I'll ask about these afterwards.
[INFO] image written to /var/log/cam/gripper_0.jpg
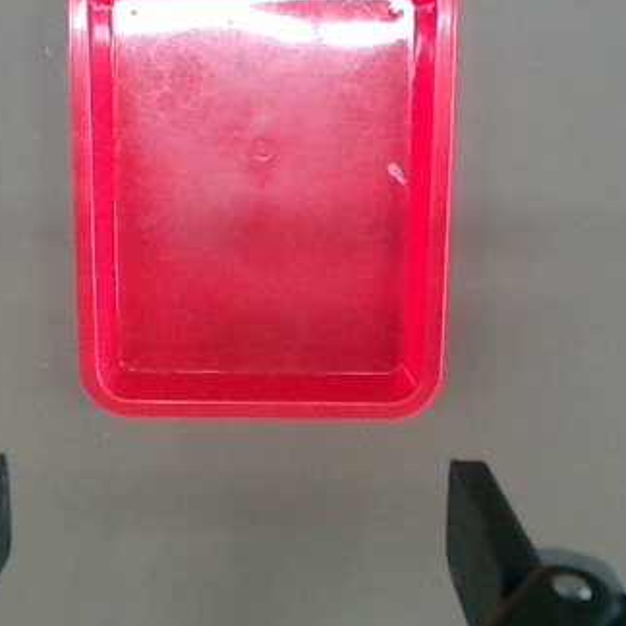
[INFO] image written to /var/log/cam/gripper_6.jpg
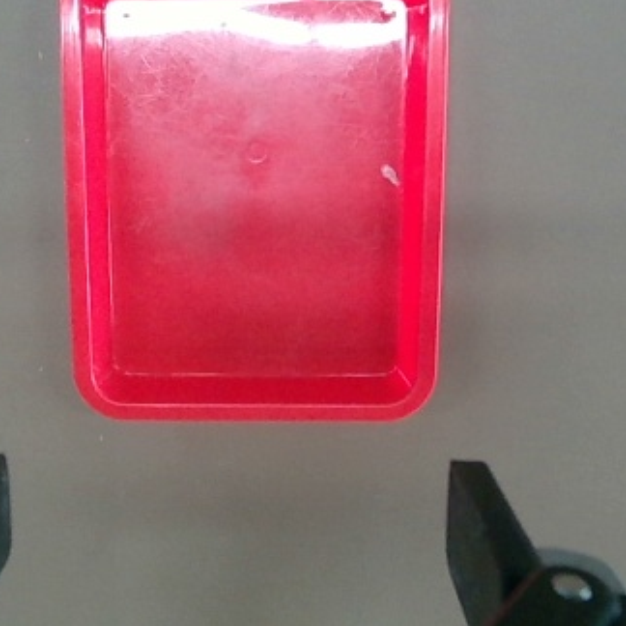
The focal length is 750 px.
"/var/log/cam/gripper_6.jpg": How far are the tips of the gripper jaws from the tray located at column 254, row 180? 395 mm
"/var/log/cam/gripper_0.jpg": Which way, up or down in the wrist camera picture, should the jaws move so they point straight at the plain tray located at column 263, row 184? up
